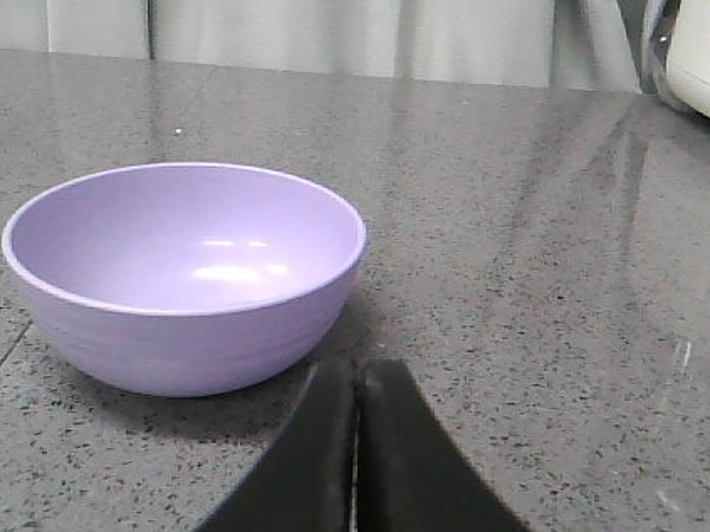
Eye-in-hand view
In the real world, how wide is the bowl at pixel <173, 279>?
Roughly 112 mm.
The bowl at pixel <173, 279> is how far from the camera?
Roughly 358 mm.
